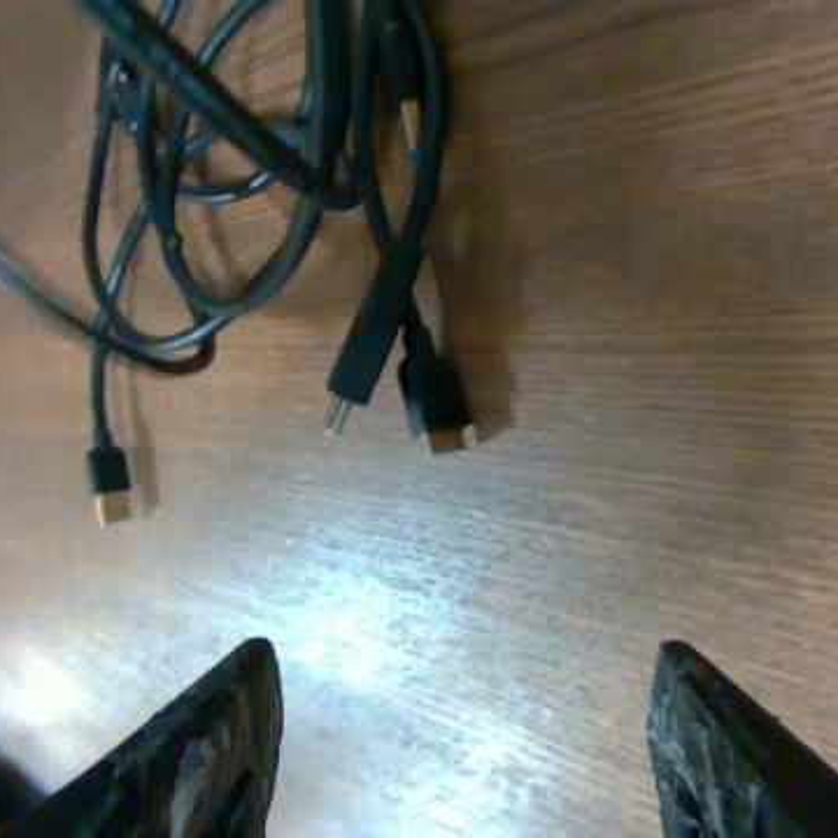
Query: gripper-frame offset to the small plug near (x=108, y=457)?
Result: 15.5 cm left / 7.9 cm down / 21.4 cm forward
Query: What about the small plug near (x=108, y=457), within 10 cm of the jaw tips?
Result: no
